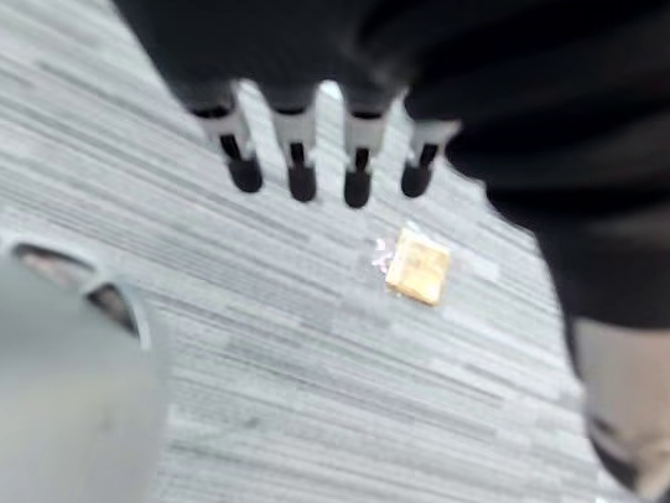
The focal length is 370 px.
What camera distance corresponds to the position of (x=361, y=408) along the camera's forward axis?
588 millimetres

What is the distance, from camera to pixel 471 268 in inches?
27.69

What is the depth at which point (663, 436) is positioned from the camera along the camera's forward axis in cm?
15.5

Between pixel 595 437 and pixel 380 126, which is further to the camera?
pixel 595 437

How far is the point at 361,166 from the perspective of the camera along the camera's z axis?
166 millimetres

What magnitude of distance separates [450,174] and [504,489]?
597mm

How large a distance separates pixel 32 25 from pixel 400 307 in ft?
2.164

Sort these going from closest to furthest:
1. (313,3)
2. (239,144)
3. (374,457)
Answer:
(313,3), (239,144), (374,457)

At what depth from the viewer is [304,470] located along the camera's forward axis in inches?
21.36

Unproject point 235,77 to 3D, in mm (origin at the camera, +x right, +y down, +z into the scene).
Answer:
(-32, -55, 124)

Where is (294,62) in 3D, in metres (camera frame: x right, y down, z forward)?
(-0.009, -0.042, 0.086)

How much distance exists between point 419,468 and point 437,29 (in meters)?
0.671

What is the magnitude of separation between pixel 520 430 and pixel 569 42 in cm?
78.1

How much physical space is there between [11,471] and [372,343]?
510 millimetres

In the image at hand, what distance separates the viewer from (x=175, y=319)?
1.706ft

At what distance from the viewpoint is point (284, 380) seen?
55.4 centimetres

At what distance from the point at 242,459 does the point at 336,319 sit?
24.1 centimetres

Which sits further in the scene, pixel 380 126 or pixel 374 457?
pixel 374 457

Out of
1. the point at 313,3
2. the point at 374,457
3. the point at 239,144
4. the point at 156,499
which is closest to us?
the point at 313,3

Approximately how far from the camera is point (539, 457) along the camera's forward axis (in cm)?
69.7

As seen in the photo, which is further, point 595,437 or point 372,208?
point 372,208

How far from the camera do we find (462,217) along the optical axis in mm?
713

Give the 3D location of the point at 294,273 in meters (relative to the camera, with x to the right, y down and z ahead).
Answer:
(-0.065, 0.035, 0.586)
